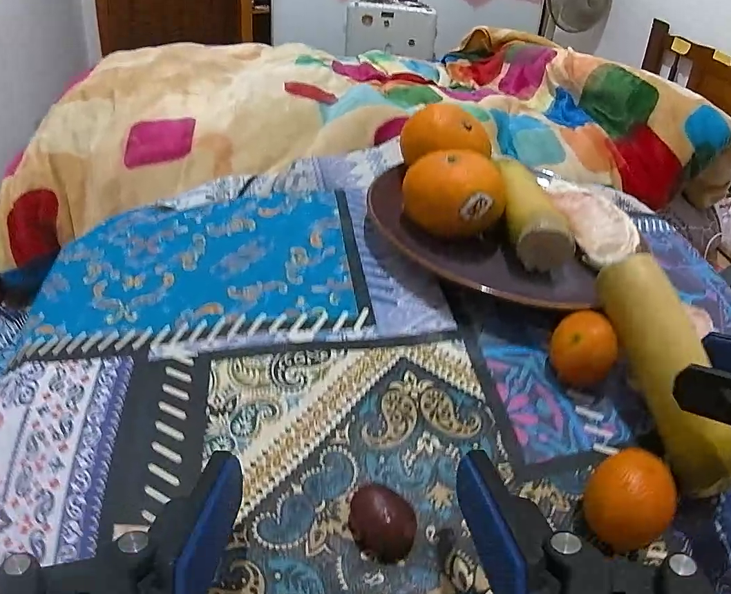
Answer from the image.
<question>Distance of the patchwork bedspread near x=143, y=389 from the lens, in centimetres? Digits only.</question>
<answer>16.8</answer>
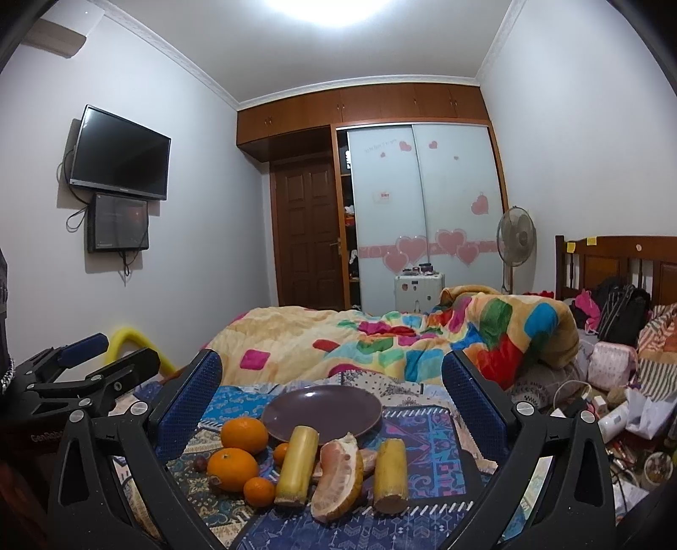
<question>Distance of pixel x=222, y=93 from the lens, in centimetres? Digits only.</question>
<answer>192.2</answer>
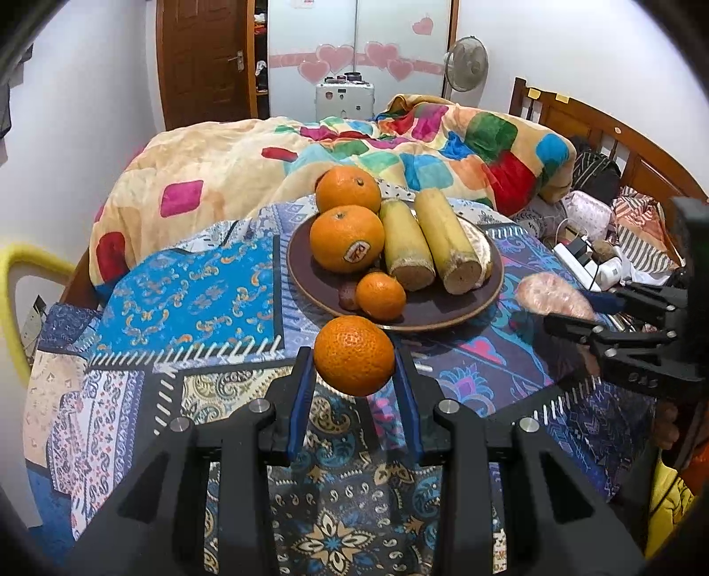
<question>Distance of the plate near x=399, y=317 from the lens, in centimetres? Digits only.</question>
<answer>18.7</answer>
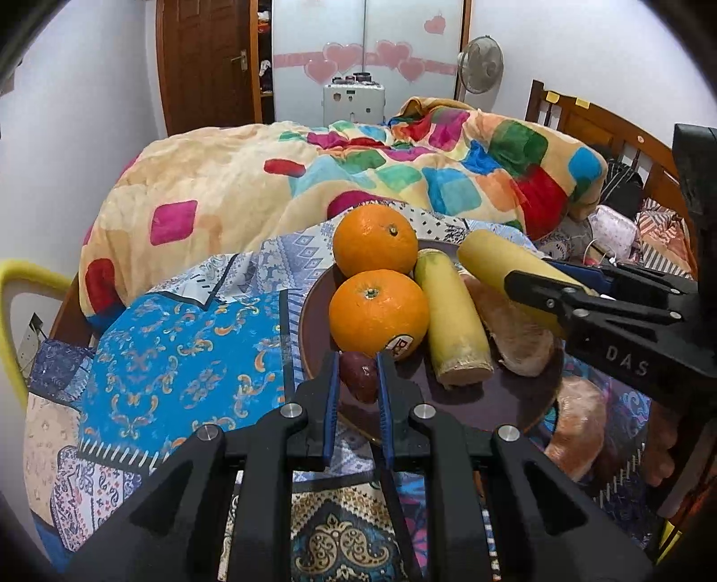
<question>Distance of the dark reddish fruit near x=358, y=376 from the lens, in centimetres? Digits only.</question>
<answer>11.5</answer>
